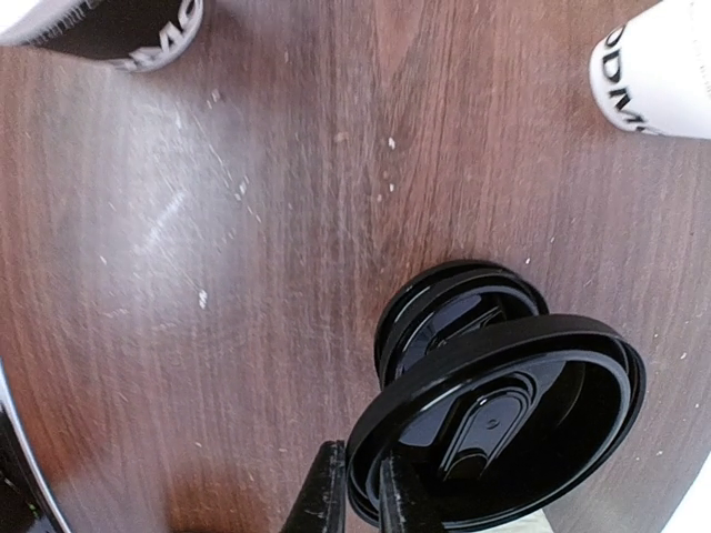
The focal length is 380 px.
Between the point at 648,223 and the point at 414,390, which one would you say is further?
the point at 648,223

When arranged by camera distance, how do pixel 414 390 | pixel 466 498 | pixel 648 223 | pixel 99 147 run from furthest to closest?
1. pixel 648 223
2. pixel 99 147
3. pixel 466 498
4. pixel 414 390

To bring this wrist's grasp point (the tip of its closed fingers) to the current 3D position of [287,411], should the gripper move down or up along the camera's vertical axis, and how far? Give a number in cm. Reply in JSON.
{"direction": "down", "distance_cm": 3.1}

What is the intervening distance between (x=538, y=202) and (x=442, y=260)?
6.3 cm

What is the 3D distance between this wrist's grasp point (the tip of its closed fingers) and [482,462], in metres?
0.040

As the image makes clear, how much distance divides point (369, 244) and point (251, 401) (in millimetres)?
112

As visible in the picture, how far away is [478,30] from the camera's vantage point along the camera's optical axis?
0.165 m

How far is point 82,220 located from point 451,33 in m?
0.223

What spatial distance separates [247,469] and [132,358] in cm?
10.2

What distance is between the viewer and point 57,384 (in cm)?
19.1

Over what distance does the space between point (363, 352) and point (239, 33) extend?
0.179 meters

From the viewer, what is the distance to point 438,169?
0.592 ft

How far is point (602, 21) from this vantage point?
0.542 ft

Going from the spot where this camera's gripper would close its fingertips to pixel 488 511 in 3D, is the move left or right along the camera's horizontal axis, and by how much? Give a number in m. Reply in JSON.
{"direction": "right", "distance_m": 0.042}

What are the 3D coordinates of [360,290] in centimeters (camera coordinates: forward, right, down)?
(19.1, 0.0, 1.3)

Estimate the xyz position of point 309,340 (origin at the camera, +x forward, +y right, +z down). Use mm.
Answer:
(195, -27, 40)

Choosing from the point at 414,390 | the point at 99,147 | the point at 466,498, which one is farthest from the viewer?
the point at 99,147

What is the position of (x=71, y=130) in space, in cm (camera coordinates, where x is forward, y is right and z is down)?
(15.8, -16.2, -7.5)

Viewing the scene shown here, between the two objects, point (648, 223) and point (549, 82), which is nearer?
point (549, 82)

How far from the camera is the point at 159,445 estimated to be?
206 millimetres

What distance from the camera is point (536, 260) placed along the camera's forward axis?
195 millimetres

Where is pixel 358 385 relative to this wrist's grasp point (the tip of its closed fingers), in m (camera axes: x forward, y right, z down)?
(0.112, -0.003, 0.014)

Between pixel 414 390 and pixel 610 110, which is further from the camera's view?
pixel 610 110

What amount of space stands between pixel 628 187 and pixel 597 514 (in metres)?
0.311

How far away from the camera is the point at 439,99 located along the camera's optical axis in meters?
0.172

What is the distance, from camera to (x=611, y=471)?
0.813 feet

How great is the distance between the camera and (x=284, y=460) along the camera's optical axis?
0.213 metres
